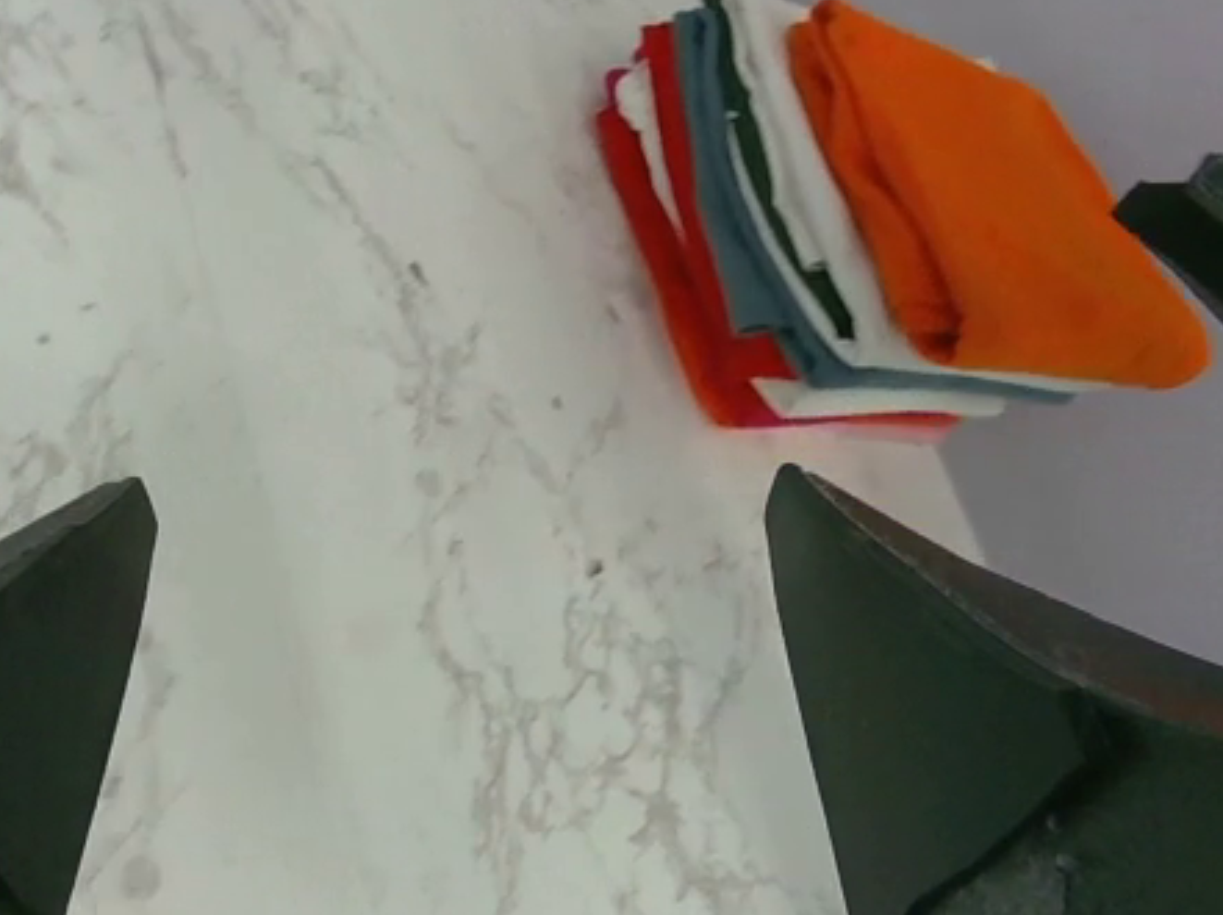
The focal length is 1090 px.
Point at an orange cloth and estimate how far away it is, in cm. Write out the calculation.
Position in the image: (1010, 270)
Opposite edges: (827, 2), (1087, 378)
Size in pixels = sqrt((1087 - 827)**2 + (378 - 2)**2) = 457 px
Actual size ~ 22.1 cm
Depth = focal length * actual size / size in pixels = 1090 * 22.1 / 457 = 52.7 cm
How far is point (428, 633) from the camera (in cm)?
44.5
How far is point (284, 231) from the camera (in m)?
0.48
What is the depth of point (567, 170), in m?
0.63
